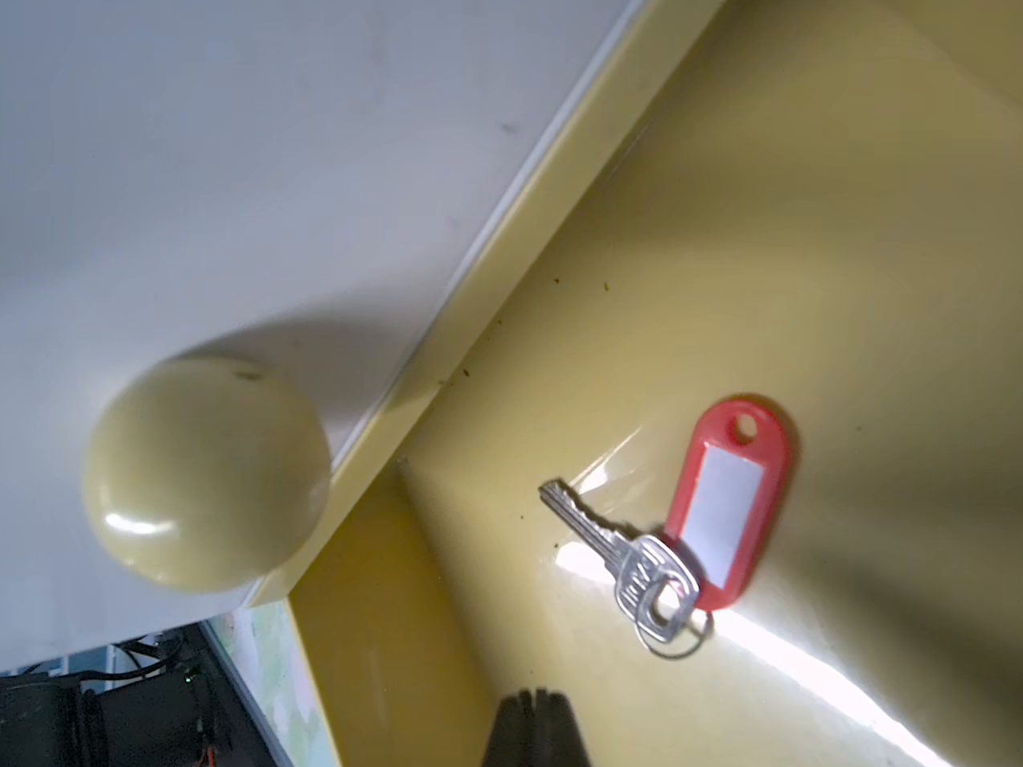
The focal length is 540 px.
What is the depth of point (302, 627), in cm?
15.7
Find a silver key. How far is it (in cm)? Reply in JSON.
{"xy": [645, 565], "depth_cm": 14.1}
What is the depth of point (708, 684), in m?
0.133
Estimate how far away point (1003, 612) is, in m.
0.096
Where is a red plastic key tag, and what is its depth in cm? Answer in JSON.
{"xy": [736, 455], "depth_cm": 12.4}
